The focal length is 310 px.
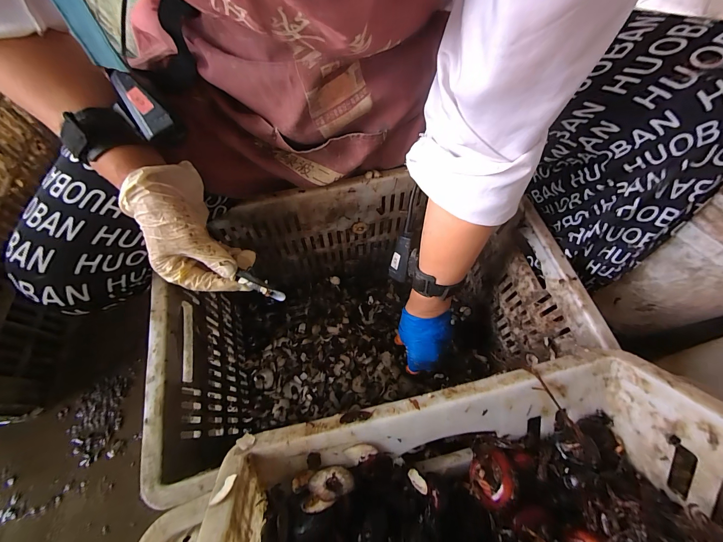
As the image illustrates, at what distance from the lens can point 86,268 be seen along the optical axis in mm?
303

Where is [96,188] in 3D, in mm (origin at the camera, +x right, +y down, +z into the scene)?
(-258, -80, 299)

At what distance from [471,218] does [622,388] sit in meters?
0.191

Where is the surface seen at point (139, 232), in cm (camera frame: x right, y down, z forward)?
(-23.1, -4.0, 31.9)

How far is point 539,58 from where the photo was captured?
170 mm

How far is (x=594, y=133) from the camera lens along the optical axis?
303mm

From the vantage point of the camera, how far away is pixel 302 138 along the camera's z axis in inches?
13.21

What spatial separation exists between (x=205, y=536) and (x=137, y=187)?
0.266 metres

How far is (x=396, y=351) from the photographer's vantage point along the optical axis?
0.548 metres

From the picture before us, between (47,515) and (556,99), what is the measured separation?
2.700 ft

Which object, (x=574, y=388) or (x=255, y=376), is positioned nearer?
(x=574, y=388)

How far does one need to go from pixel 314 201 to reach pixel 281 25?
0.220m

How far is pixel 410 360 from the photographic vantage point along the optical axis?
17.70 inches

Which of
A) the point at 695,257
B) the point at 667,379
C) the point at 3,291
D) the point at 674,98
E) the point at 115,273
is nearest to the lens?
the point at 667,379

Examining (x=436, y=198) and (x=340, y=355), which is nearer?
(x=436, y=198)

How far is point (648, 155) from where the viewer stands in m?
0.290

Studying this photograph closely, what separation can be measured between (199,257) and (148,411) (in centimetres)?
15.2

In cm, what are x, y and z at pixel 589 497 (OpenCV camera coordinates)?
(17.2, 17.1, 23.2)

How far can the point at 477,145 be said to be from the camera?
0.224 m

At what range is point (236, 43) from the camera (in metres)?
0.297

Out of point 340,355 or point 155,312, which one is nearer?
point 155,312

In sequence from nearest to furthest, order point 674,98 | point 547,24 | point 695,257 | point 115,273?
point 547,24 → point 674,98 → point 115,273 → point 695,257

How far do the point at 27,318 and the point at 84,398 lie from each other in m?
0.162
